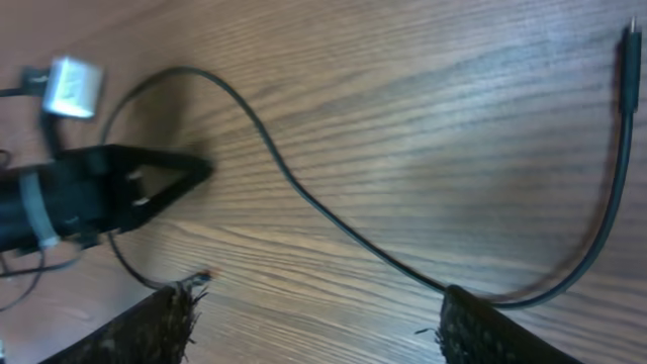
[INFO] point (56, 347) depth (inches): 22.4
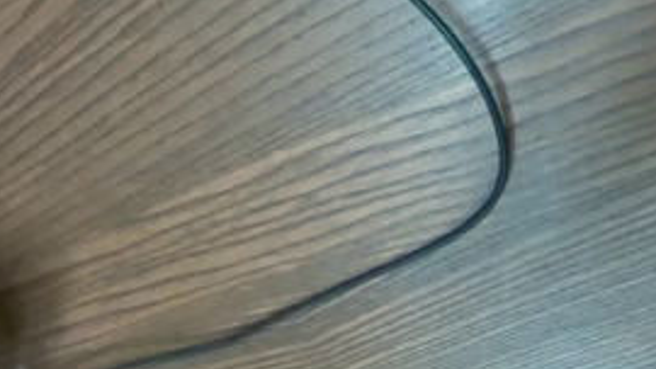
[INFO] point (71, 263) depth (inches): 17.1
